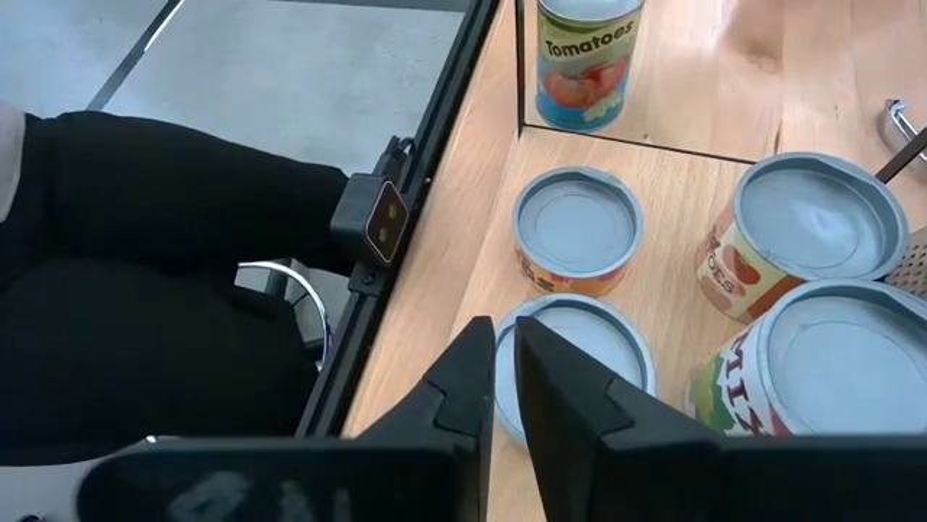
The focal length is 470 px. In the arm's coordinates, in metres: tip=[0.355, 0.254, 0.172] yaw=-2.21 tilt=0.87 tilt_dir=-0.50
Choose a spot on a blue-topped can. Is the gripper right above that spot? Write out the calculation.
Blue-topped can: at (587, 28)
Going straight down, the gripper lands at: (533, 442)
Offset right in the picture ≈ 0.050 m
Offset up in the picture ≈ 0.214 m
Picture right, in the arm's axes = (cos(yaw), sin(yaw)) = (cos(-2.21), sin(-2.21)) = (-0.597, -0.803)
Picture up, in the arm's axes = (-sin(yaw), cos(yaw)) = (0.803, -0.597)
Move = offset right · picture right + offset up · picture up = 0.050 · (-0.597, -0.803) + 0.214 · (0.803, -0.597) = (0.142, -0.168) m
New position = tip + move = (0.355, 0.254) + (0.142, -0.168) = (0.497, 0.086) m
Distance to move = √(0.142² + (-0.168)²) = 0.220 m
Lined up (within 0.02 m)? 0.220 ≥ 0.02, so no
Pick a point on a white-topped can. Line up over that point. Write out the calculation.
White-topped can: at (819, 374)
Going straight down, the gripper lands at: (533, 442)
Offset right in the picture ≈ 0.095 m
Offset up in the picture ≈ 0.002 m
Picture right, in the arm's axes = (cos(yaw), sin(yaw)) = (cos(-2.21), sin(-2.21)) = (-0.597, -0.803)
Picture up, in the arm's axes = (-sin(yaw), cos(yaw)) = (0.803, -0.597)
Move = offset right · picture right + offset up · picture up = 0.095 · (-0.597, -0.803) + 0.002 · (0.803, -0.597) = (-0.055, -0.077) m
New position = tip + move = (0.355, 0.254) + (-0.055, -0.077) = (0.300, 0.177) m
Distance to move = √((-0.055)² + (-0.077)²) = 0.095 m
Already lined up (within 0.02 m)? 0.095 ≥ 0.02, so no
